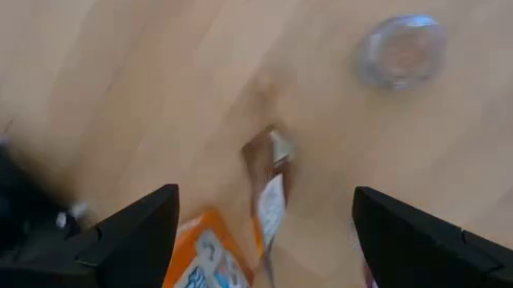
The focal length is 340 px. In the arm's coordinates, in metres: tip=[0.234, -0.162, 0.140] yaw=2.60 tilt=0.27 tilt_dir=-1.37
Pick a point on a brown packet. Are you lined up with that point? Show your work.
Brown packet: pixel (268, 148)
Going straight down, the gripper lands at: (281, 148)
Offset right in the picture ≈ -0.007 m
Offset up in the picture ≈ 0.002 m
Picture right, in the arm's axes = (cos(yaw), sin(yaw)) = (cos(2.60), sin(2.60)) = (-0.857, 0.516)
Picture up, in the arm's axes = (-sin(yaw), cos(yaw)) = (-0.516, -0.857)
Move = offset right × picture right + offset up × picture up = -0.007 × (-0.857, 0.516) + 0.002 × (-0.516, -0.857) = (0.005, -0.005) m
New position = tip + move = (0.234, -0.162) + (0.005, -0.005) = (0.239, -0.167) m
Length of the move = √(0.005² + (-0.005)²) = 0.007 m
Lined up (within 0.02 m)? 0.007 < 0.02, so yes
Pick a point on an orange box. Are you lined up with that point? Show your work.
Orange box: pixel (208, 280)
Going straight down, the gripper lands at: (281, 148)
Offset right in the picture ≈ -0.045 m
Offset up in the picture ≈ -0.088 m
Picture right, in the arm's axes = (cos(yaw), sin(yaw)) = (cos(2.60), sin(2.60)) = (-0.857, 0.516)
Picture up, in the arm's axes = (-sin(yaw), cos(yaw)) = (-0.516, -0.857)
Move = offset right × picture right + offset up × picture up = -0.045 × (-0.857, 0.516) + (-0.088) × (-0.516, -0.857) = (0.084, 0.052) m
New position = tip + move = (0.234, -0.162) + (0.084, 0.052) = (0.318, -0.110) m
Length of the move = √(0.084² + 0.052²) = 0.099 m
Lined up (within 0.02 m)? 0.099 ≥ 0.02, so no
